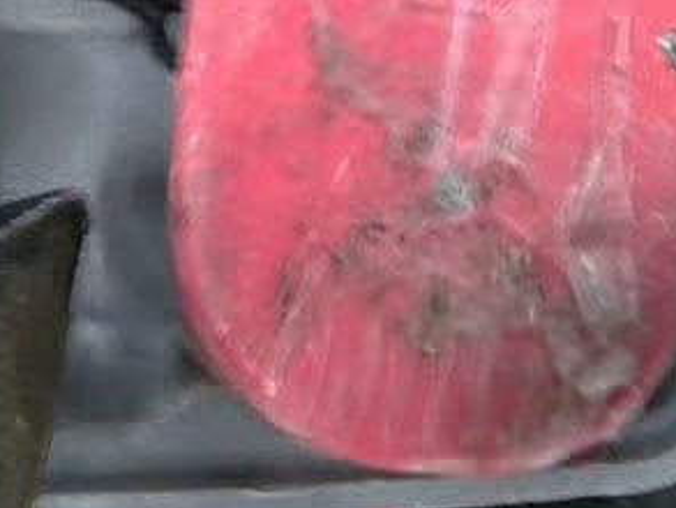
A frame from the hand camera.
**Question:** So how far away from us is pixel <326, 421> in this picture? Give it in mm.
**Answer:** It's 91 mm away.

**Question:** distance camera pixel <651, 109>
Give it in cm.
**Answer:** I'd estimate 9.8 cm.

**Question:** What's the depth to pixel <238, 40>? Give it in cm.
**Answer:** Somewhere near 8.9 cm.

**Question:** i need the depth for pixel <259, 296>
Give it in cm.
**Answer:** The depth is 8.8 cm.

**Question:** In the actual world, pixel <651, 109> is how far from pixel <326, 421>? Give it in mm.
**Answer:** I'd say 48 mm.

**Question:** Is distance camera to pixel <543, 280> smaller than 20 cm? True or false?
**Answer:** true

